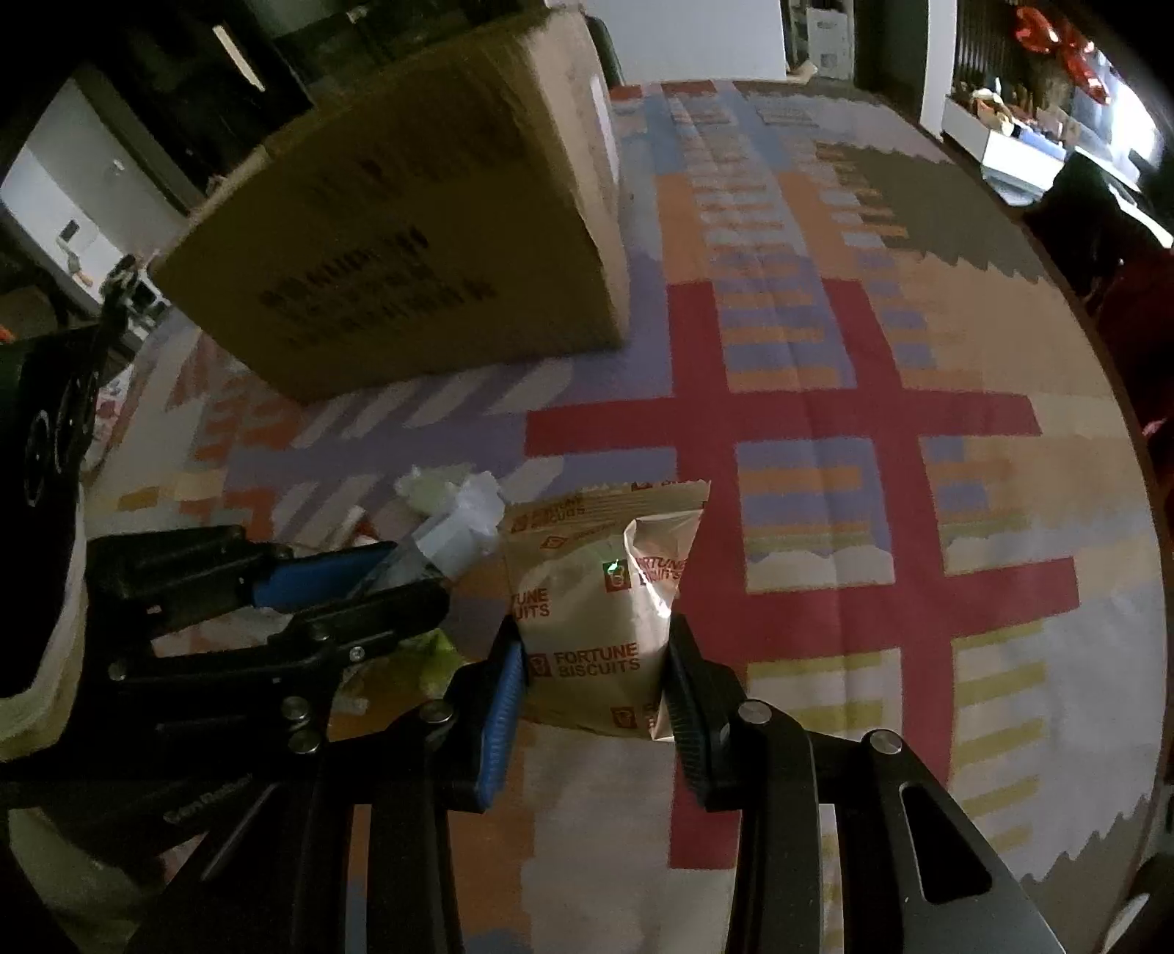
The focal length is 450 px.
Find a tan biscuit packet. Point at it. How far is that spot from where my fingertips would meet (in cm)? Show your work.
Where the fingertips would meet: at (597, 630), depth ≈ 12.9 cm
Tan biscuit packet: at (593, 561), depth ≈ 10.3 cm
Ahead = object depth − fingertip depth = 10.3 − 12.9 = -2.6 cm
Right of the fingertips ≈ -0.1 cm
Down from the fingertips ≈ -2.4 cm
Distance = √(ahead² + right² + down²) = √((-2.6)² + (-0.1)² + (-2.4)²) = 3.5 cm
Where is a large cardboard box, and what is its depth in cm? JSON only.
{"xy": [434, 220], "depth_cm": 13.3}
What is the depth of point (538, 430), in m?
0.203
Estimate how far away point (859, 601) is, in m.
0.146
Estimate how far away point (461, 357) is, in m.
0.215
